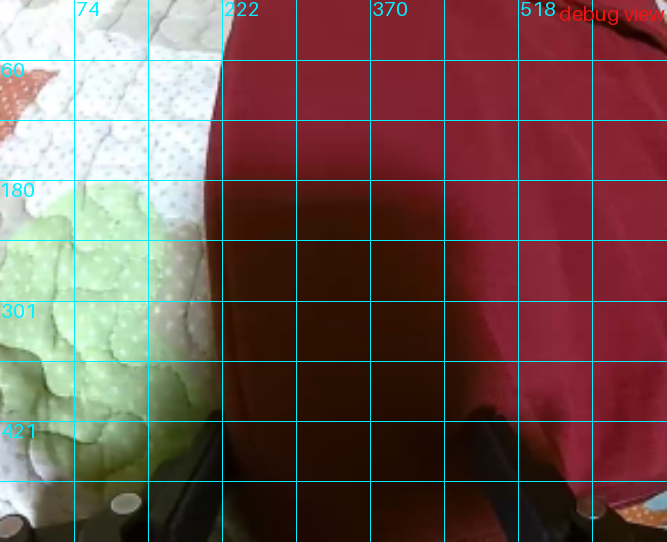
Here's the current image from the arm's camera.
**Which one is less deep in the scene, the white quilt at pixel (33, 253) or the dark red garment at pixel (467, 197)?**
white quilt

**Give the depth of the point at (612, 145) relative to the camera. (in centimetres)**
19.7

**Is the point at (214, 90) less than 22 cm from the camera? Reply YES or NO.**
YES

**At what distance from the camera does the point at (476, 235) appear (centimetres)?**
15.0

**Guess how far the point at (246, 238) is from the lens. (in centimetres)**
13.0

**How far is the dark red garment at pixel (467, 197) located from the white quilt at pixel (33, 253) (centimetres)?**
15.1

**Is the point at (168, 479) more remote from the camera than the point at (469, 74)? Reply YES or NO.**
NO

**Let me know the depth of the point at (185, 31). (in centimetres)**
16.9

